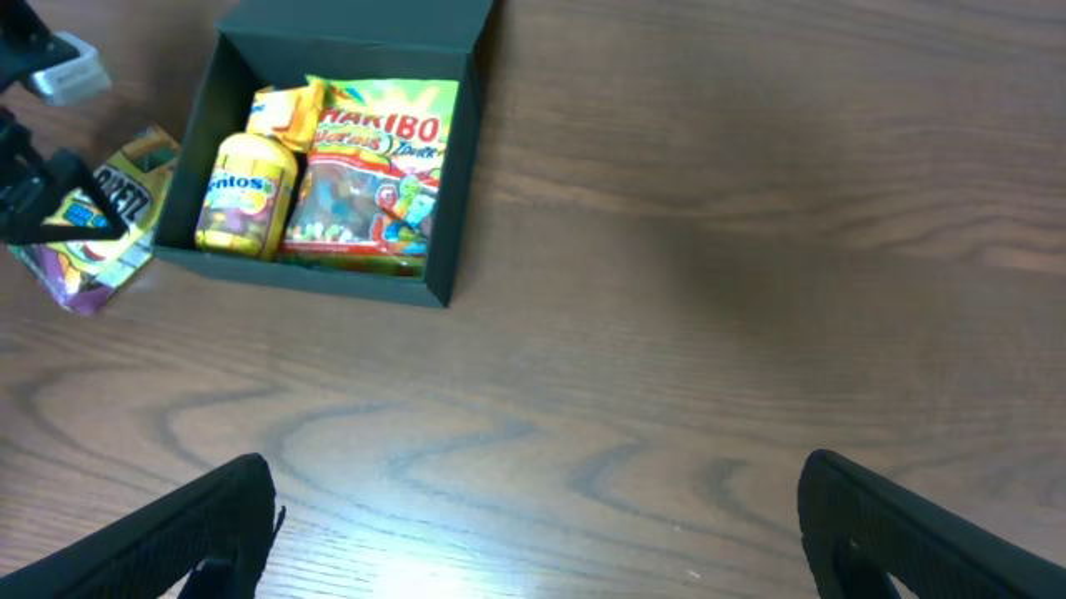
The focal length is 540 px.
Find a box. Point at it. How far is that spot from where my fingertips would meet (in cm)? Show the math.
Where the fingertips would meet: at (526, 495), depth ~ 9.5 cm
Box: at (287, 39), depth ~ 40.7 cm
Ahead = object depth - fingertip depth = 40.7 - 9.5 = 31.2 cm
Right of the fingertips ~ -18.2 cm
Down from the fingertips ~ -23.1 cm
Straight-line distance = sqrt(ahead**2 + right**2 + down**2) = sqrt(31.2**2 + (-18.2)**2 + (-23.1)**2) = 42.9 cm
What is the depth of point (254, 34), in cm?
40.6
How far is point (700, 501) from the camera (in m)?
0.395
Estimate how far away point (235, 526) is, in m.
0.088
